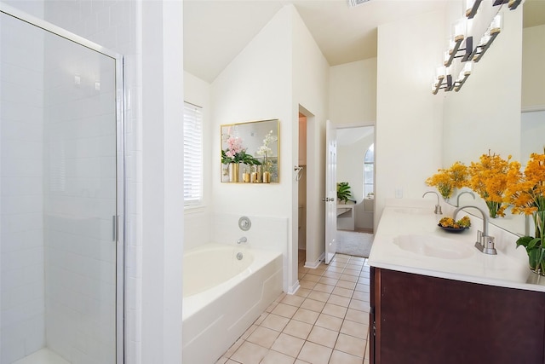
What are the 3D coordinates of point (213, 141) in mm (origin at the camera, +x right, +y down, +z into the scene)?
(-747, -516, 3121)

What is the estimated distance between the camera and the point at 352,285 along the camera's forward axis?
287 cm

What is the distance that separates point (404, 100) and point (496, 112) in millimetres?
1681

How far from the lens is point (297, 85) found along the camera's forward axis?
2.80 m

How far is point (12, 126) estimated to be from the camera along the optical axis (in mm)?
1450

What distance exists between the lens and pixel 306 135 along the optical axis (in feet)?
12.8

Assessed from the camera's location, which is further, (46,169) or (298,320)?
(298,320)

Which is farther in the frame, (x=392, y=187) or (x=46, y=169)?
(x=392, y=187)

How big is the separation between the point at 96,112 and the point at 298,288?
2490 millimetres

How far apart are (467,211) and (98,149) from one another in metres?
2.60

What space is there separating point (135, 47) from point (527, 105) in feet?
5.96

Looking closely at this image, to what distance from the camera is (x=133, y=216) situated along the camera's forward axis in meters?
1.24

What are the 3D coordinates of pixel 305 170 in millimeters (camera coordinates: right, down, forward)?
(561, -204, 4230)

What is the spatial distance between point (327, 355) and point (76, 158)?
204 centimetres

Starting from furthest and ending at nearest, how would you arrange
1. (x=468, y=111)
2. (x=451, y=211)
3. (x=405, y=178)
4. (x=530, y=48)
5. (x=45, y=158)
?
(x=405, y=178)
(x=451, y=211)
(x=468, y=111)
(x=45, y=158)
(x=530, y=48)

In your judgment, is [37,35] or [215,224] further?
[215,224]

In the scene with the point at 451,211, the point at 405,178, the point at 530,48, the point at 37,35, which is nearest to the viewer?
the point at 530,48

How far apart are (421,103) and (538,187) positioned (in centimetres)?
250

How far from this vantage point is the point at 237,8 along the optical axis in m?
2.48

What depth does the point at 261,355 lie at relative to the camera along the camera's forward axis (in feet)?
5.69

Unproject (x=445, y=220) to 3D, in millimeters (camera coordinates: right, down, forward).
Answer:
(1244, 275, 1775)

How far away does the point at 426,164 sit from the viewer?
2914mm

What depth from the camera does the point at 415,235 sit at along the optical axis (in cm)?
162
